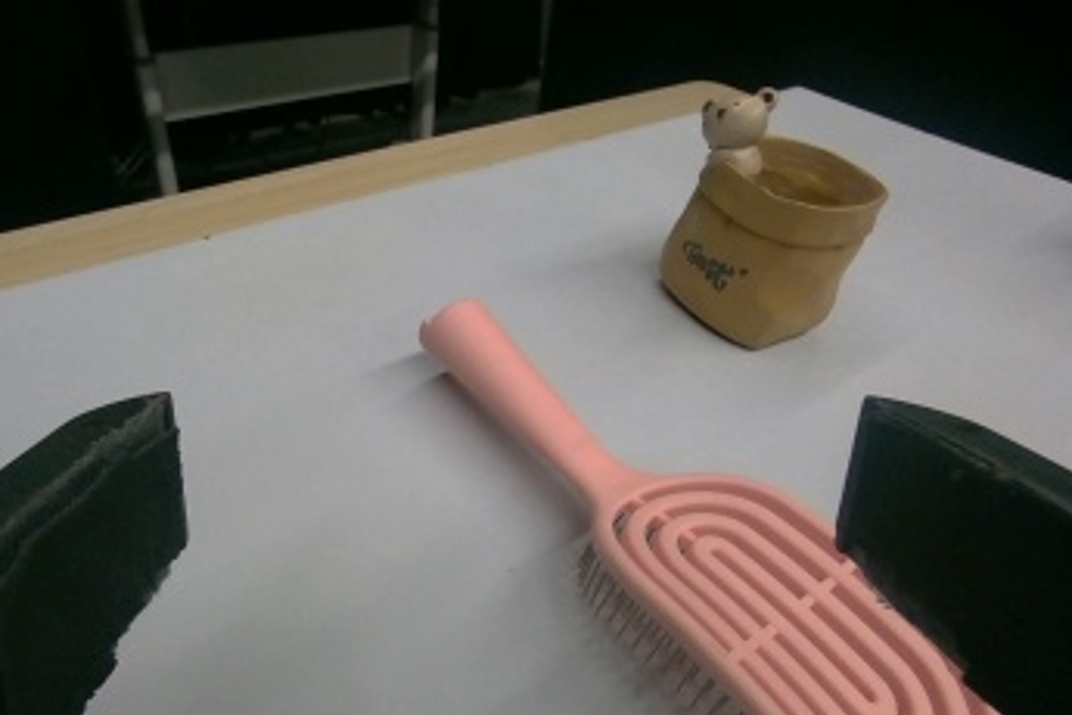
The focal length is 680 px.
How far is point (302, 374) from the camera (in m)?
0.29
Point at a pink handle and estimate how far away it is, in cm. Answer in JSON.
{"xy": [467, 340], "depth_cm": 26.5}
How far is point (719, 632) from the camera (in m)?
0.17
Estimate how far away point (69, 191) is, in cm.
135.8
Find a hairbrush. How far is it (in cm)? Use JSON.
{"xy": [744, 613], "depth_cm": 18.0}
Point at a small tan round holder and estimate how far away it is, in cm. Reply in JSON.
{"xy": [769, 234], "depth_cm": 29.2}
